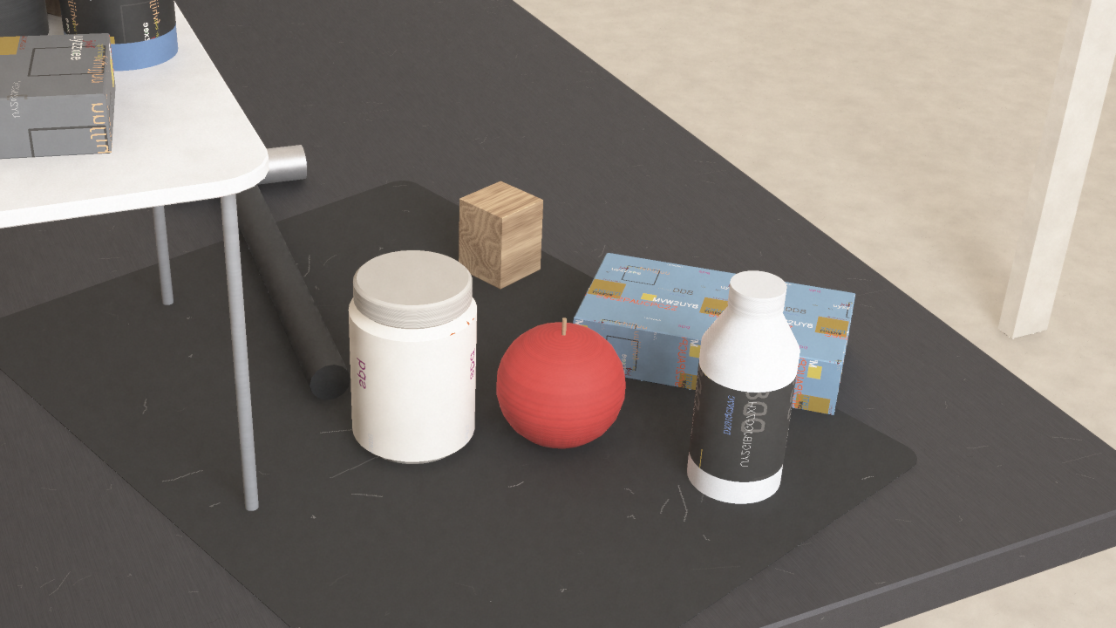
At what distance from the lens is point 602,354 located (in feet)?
2.757

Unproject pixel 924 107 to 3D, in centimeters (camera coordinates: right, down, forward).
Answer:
(76.0, -42.7, 308.1)

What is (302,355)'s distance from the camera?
2.970 feet

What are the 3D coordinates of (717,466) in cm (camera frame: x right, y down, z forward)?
(8.8, 8.4, 82.1)

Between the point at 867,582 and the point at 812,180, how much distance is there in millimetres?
2037

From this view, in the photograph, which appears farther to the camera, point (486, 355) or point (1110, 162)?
point (1110, 162)

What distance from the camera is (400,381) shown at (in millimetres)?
812

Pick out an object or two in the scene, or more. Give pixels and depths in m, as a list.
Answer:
- bottle [744, 393]: 0.793 m

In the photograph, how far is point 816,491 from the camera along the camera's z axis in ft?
2.765

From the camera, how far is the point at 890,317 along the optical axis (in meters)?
1.017

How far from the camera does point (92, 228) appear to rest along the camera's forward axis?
1074 millimetres

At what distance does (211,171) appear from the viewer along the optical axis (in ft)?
2.247

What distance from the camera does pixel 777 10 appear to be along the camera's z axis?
3568mm

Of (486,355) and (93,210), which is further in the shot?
(486,355)

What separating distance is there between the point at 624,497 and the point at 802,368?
0.483ft

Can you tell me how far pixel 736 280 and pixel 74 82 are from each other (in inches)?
13.66

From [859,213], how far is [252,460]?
1.998 meters
